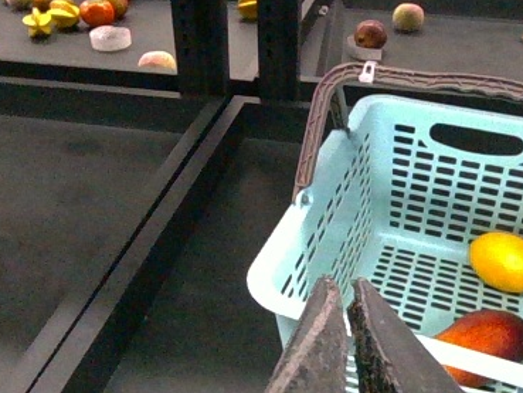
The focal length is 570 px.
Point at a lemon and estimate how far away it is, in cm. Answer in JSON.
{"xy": [506, 263], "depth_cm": 64.3}
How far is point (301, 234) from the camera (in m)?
0.491
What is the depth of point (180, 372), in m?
0.575
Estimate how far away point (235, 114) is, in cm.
96.5
